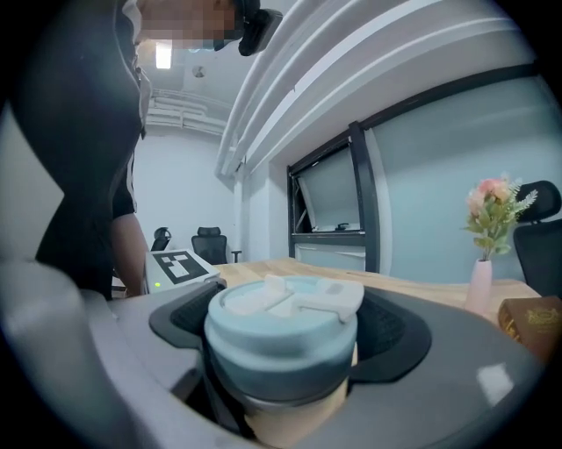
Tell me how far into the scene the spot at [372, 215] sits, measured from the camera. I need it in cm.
approx. 76.5 cm
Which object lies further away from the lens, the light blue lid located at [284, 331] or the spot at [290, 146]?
the spot at [290, 146]
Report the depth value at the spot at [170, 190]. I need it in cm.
approx. 171.5 cm
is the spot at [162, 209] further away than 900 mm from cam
yep
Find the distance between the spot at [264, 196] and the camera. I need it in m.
approx. 1.542 m
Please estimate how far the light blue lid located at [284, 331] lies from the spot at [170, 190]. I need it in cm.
approx. 251.7 cm
